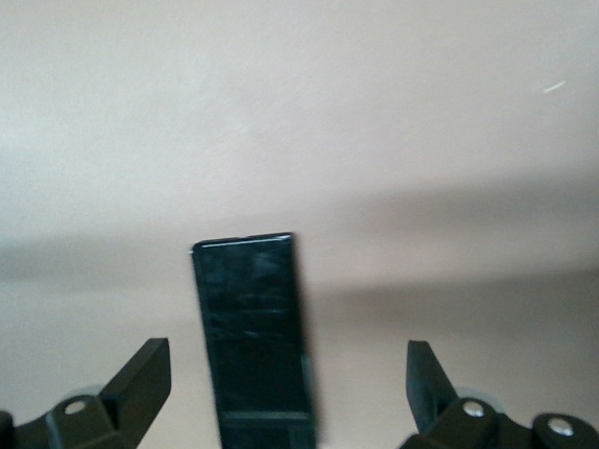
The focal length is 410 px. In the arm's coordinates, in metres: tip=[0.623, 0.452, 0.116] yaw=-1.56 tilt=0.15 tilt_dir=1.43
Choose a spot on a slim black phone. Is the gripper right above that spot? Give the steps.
Slim black phone: pixel (245, 275)
Where the gripper would land: (325, 276)
Offset right in the image ≈ -0.055 m
Offset up in the image ≈ 0.001 m
Image right, in the arm's axes = (cos(yaw), sin(yaw)) = (cos(-1.56), sin(-1.56)) = (0.011, -1.000)
Image up, in the arm's axes = (-sin(yaw), cos(yaw)) = (1.000, 0.011)
Move = offset right · image right + offset up · image up = -0.055 · (0.011, -1.000) + 0.001 · (1.000, 0.011) = (0.000, 0.055) m
Target = tip + move = (0.623, 0.452) + (0.000, 0.055) = (0.623, 0.507) m
Distance to move = √(0.000² + 0.055²) = 0.055 m
Lined up (within 0.02 m)? 0.055 ≥ 0.02, so no
